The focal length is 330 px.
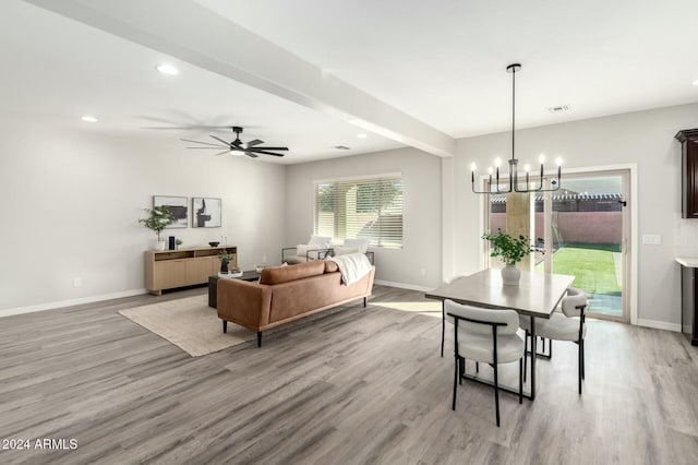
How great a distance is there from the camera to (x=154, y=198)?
20.8 feet

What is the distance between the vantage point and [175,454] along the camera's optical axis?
79.1 inches

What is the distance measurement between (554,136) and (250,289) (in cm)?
471

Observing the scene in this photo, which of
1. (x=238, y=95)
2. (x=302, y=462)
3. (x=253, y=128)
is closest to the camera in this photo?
(x=302, y=462)

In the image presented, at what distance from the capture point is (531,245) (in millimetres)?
5129

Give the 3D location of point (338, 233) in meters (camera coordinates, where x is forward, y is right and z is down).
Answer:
(7.84, -0.24, 0.01)

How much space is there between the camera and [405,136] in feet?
14.7

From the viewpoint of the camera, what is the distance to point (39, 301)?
5.11m

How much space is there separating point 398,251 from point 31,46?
5.72 m

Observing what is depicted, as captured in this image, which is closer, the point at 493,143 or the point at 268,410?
the point at 268,410

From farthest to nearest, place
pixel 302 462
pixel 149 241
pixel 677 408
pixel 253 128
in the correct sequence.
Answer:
pixel 149 241 > pixel 253 128 > pixel 677 408 > pixel 302 462

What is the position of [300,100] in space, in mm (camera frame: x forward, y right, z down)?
(3141, -458, -1240)

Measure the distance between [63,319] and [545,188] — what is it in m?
7.23

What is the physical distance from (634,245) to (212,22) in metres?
5.34

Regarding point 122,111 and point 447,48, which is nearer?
point 447,48

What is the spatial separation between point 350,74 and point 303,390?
2.93 m

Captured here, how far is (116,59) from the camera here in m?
2.97

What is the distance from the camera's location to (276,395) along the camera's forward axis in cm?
268

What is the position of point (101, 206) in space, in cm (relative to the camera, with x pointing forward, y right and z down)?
(571, -423, -44)

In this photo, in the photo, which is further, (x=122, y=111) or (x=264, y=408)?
(x=122, y=111)

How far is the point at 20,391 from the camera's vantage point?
2.73 metres

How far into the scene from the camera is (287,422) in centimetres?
233

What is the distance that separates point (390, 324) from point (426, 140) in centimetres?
273
